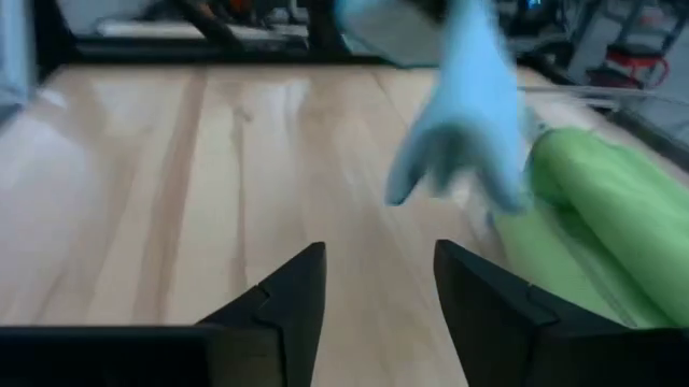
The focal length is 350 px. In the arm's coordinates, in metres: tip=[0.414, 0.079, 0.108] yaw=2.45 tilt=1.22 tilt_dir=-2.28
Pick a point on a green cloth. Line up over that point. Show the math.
Green cloth: pixel (596, 242)
Where the gripper would land: below the picture
Gap right in the picture ≈ 0.155 m
Gap up in the picture ≈ 0.079 m
Picture right, in the arm's axes = (cos(yaw), sin(yaw)) = (cos(2.45), sin(2.45)) = (-0.770, 0.638)
Picture up, in the arm's axes = (-sin(yaw), cos(yaw)) = (-0.638, -0.770)
Move = gap right × picture right + gap up × picture up = 0.155 × (-0.770, 0.638) + 0.079 × (-0.638, -0.770) = (-0.170, 0.038) m
Goal = tip + move = (0.414, 0.079) + (-0.170, 0.038) = (0.244, 0.117) m
Length of the move = √((-0.170)² + 0.038²) = 0.174 m
Already lined up (within 0.02 m)? 0.174 ≥ 0.02, so no
